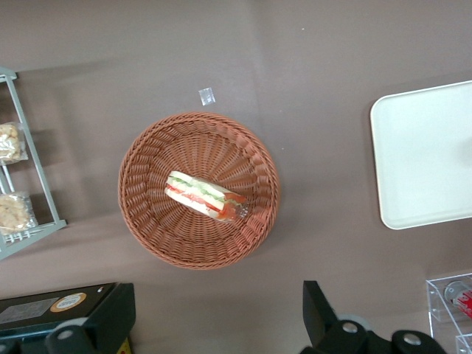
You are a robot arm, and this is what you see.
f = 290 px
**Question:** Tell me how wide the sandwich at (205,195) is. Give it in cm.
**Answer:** 5.3

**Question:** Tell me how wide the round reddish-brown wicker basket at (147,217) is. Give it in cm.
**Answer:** 29.5

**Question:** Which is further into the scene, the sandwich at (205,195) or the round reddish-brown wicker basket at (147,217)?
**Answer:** round reddish-brown wicker basket

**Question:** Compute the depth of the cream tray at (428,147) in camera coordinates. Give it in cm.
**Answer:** 55.0

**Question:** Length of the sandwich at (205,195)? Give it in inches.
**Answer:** 6.5

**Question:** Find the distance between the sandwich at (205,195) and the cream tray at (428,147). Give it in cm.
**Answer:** 43.7

